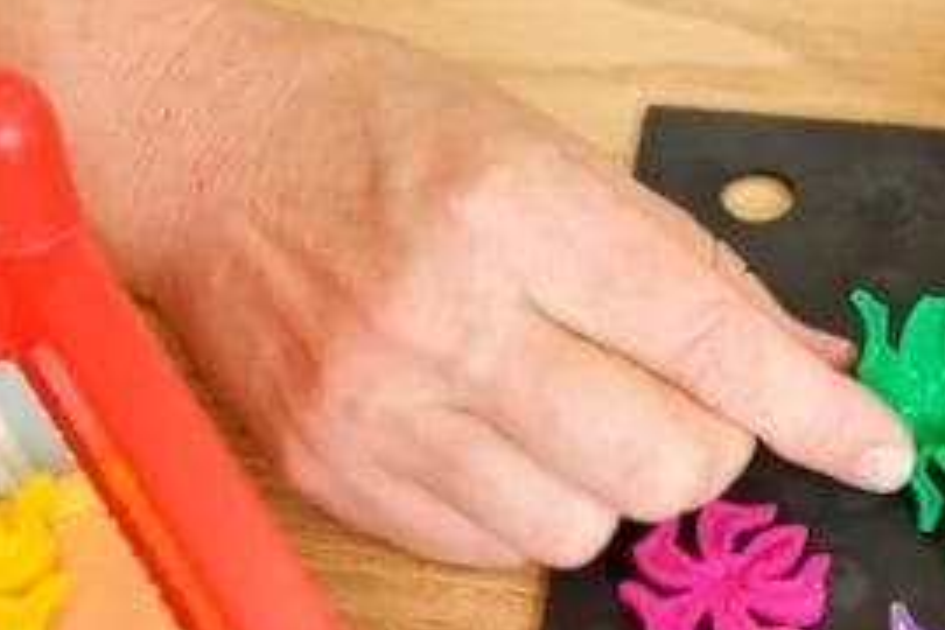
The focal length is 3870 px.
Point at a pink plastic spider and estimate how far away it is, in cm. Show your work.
Location: (729, 586)
Edges: (621, 586), (820, 586)
Span in the image = 820 - 621 = 199 px
Real span ~ 3.3 cm
Distance = focal length * real span / span in the image = 3870 * 3.3 / 199 = 64.2 cm
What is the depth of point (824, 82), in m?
0.714
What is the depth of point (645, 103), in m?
0.711
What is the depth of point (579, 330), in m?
0.641
